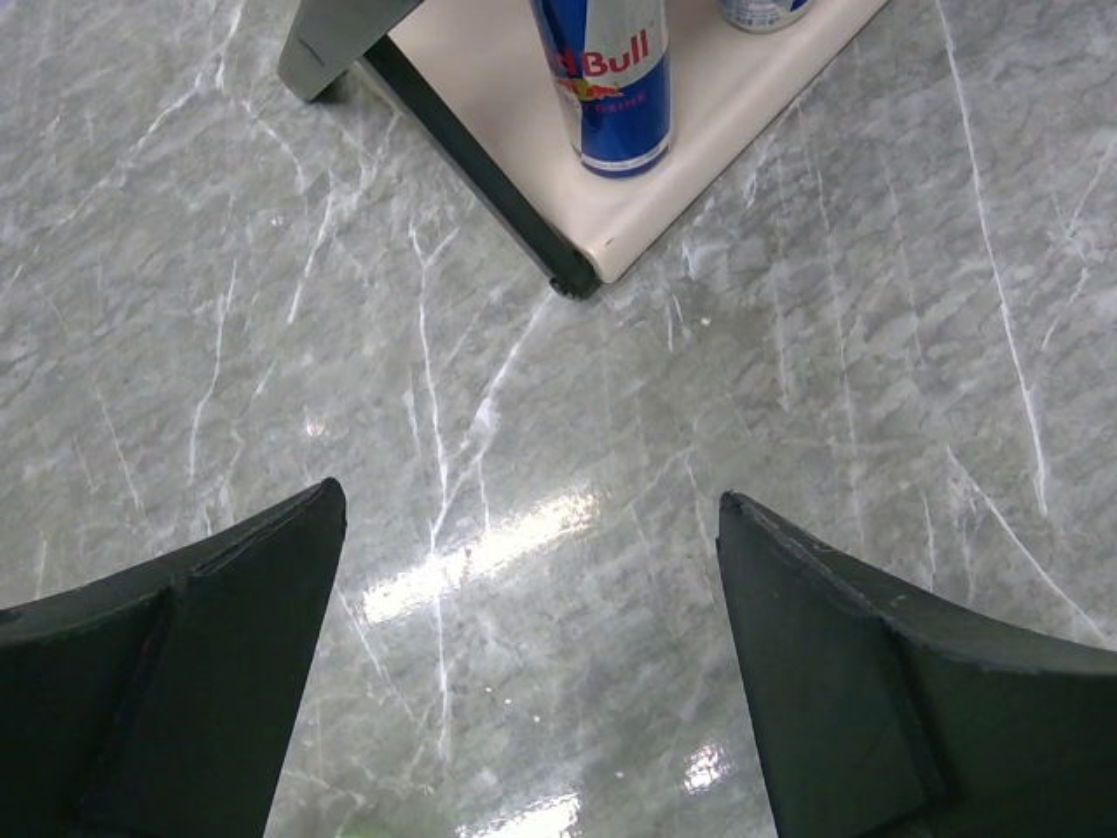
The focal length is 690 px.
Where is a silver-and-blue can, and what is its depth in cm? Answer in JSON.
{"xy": [603, 44], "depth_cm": 25.7}
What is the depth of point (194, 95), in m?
0.436
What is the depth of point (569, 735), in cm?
31.3
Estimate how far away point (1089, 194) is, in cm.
32.7
